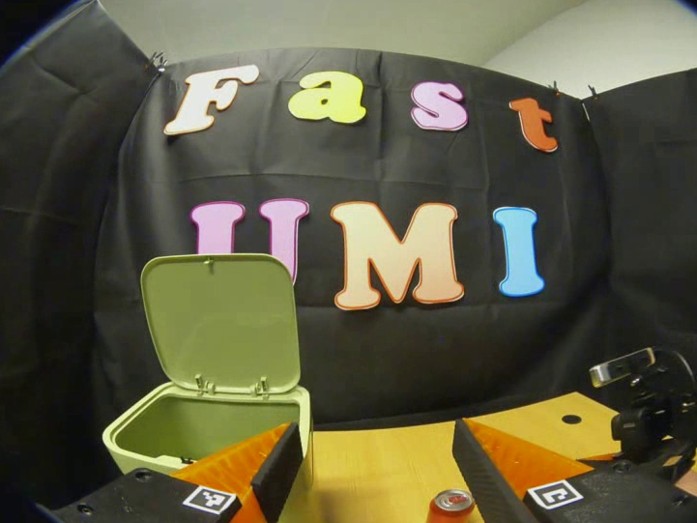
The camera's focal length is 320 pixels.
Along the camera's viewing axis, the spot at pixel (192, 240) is 702 millimeters out.
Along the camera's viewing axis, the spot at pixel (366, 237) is 741 millimeters out.
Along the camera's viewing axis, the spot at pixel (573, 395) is 613 millimeters out.
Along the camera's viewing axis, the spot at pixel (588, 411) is 508 millimeters out.
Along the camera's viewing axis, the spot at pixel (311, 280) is 719 millimeters out.
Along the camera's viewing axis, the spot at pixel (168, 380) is 697 millimeters out.
